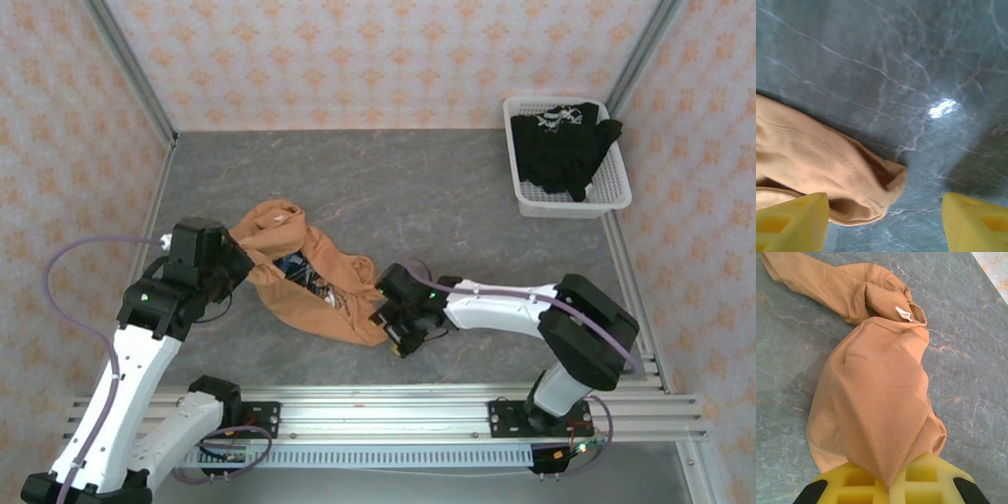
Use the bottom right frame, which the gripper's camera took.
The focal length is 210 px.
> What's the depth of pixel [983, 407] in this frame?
around 0.469 metres
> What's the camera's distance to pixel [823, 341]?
around 0.304 metres
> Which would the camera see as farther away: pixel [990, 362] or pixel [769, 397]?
pixel [990, 362]
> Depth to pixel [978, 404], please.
around 0.461 metres
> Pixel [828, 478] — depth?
around 0.066 metres
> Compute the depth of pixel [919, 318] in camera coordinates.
around 0.340 metres
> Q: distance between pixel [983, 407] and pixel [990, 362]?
around 0.115 metres
